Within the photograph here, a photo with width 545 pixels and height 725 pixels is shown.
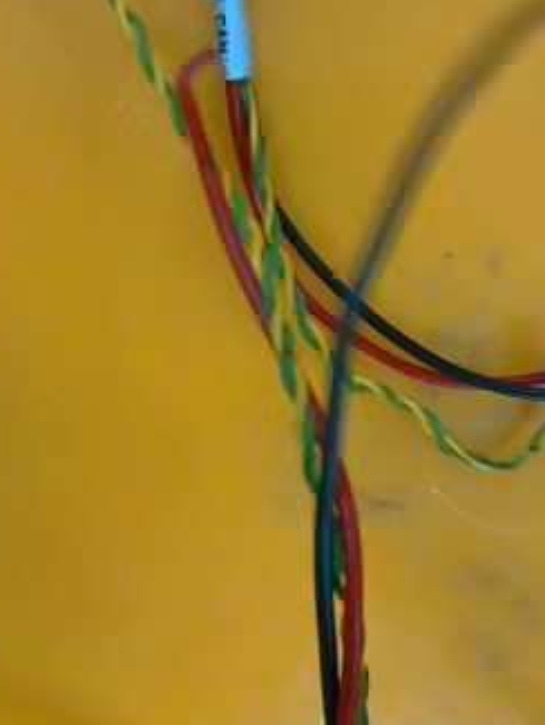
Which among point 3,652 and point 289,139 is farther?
point 3,652

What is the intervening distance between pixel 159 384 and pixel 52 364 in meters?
0.017

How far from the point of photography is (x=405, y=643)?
152mm

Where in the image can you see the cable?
(345, 563)

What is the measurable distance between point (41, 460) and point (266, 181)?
0.057m

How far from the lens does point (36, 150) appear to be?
0.132m

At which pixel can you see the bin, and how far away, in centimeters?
(36, 494), 14.7 centimeters

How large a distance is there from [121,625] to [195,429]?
4.0cm

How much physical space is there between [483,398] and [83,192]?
0.067 meters

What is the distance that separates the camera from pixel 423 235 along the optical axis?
0.132 metres

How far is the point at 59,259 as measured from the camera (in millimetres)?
136

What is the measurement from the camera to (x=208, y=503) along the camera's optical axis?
14.6cm

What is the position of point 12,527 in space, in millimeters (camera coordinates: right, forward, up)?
(-43, 149, -28)

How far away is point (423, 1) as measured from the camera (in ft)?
0.406

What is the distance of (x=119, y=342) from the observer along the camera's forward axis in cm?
13.9

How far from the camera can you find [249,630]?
0.152 m

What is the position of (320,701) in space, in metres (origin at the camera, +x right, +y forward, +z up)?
(0.009, 0.155, -0.062)
